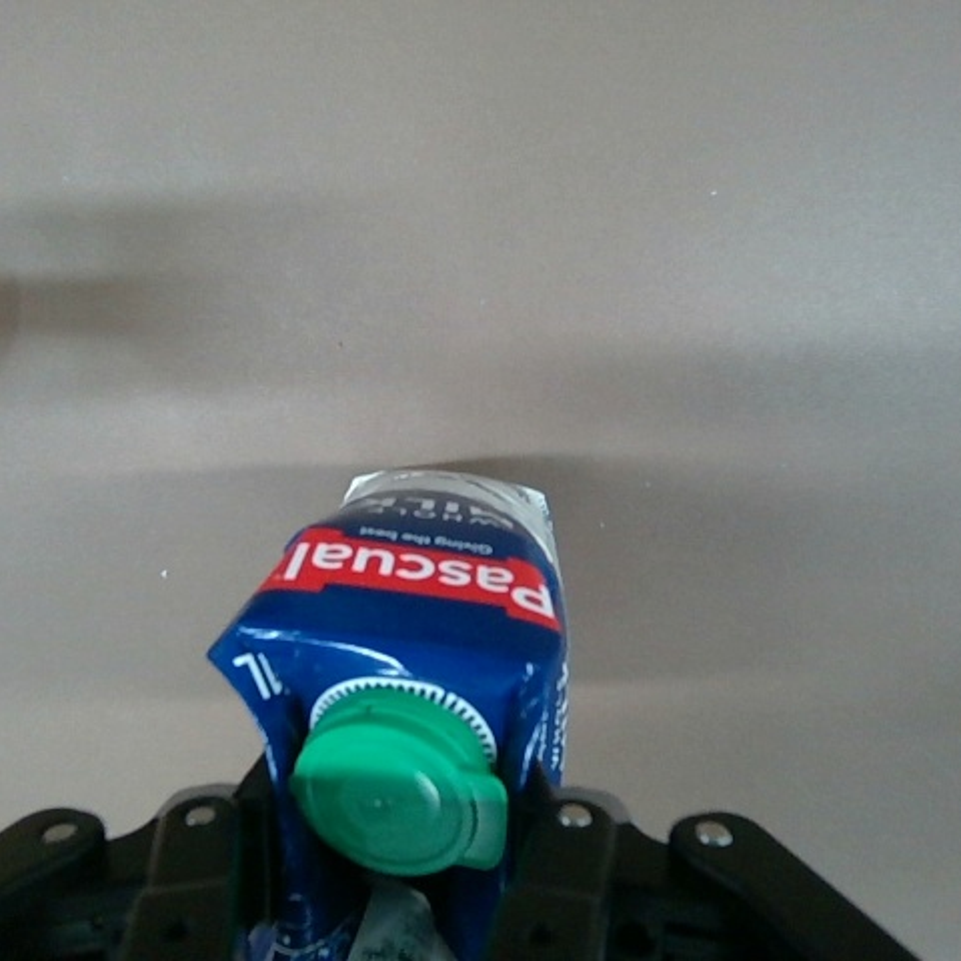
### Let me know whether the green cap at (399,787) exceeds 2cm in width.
Yep.

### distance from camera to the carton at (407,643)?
12.2cm.

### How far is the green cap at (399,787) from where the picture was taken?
11.8cm.

